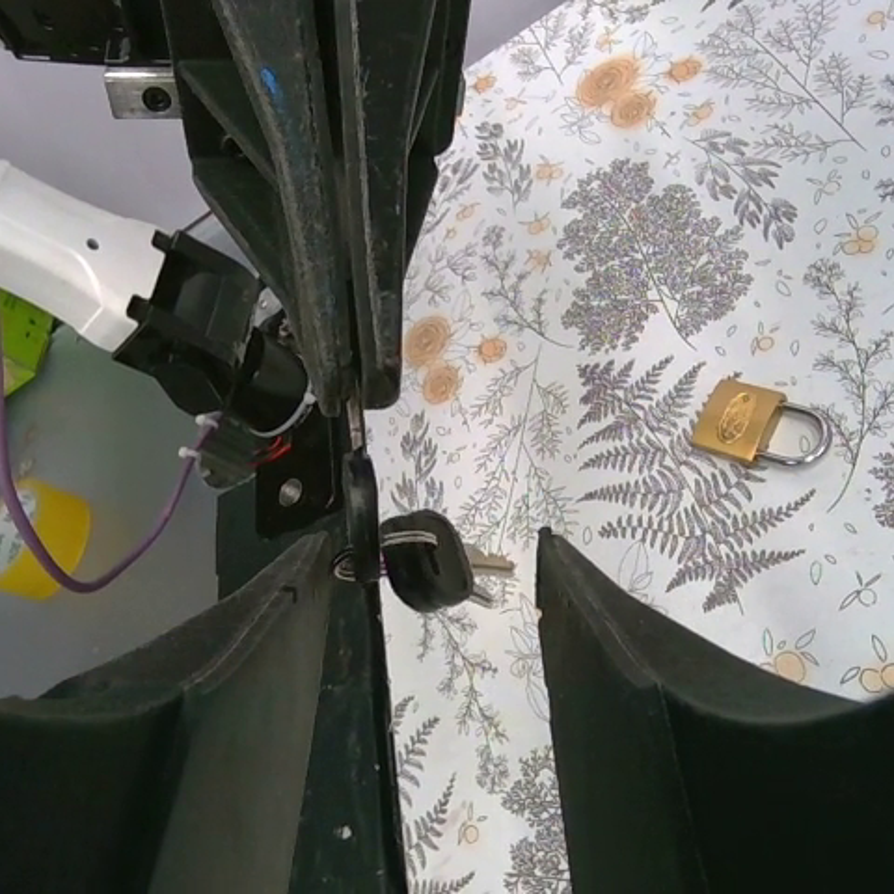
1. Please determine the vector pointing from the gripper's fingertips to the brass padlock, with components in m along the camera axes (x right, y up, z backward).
0.141, 0.036, -0.190
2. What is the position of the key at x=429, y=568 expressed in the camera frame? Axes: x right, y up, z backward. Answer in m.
-0.002, -0.021, -0.137
